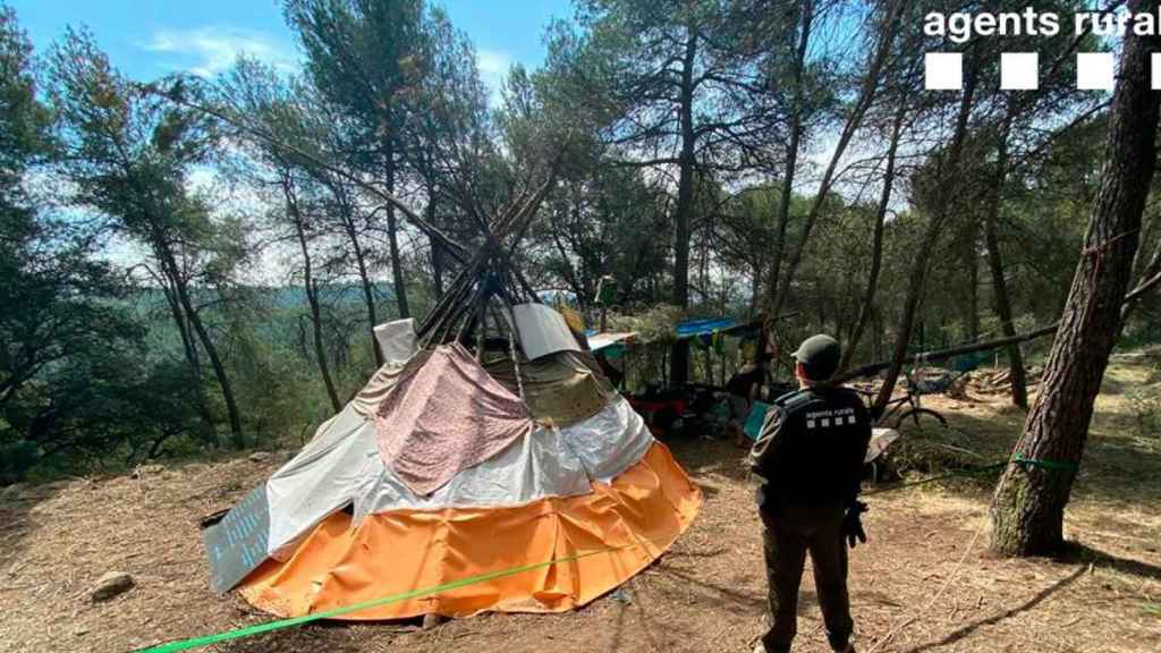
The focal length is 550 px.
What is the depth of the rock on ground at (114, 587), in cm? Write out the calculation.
Edge pixels: (87, 598), (132, 575)
Actual span ≈ 34.6 cm
Span in pixels = √((132 − 87)² + (598 − 575)²) = 51 px
Distance from the camera = focal length × actual span / span in pixels = 550 × 34.6 / 51 = 373.1 cm
